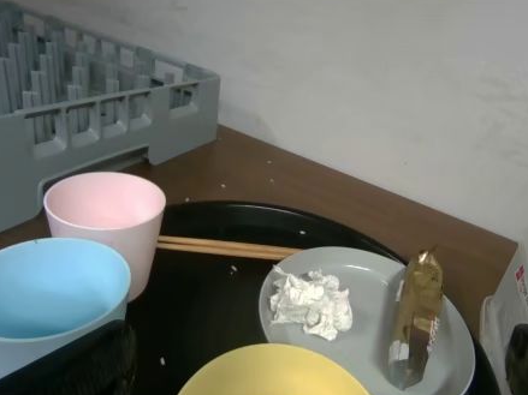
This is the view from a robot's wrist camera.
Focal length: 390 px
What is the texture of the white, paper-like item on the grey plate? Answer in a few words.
Crumpled and wrinkled
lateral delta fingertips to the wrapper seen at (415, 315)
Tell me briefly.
77mm right, approximately.
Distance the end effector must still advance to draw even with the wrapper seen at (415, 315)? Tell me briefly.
176mm from the fingertips.
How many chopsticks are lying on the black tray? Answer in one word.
Two
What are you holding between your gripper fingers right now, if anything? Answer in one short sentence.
You aren't holding anything between your fingers.
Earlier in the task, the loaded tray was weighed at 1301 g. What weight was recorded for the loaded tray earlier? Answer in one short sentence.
The loaded tray weighed 1301 g.
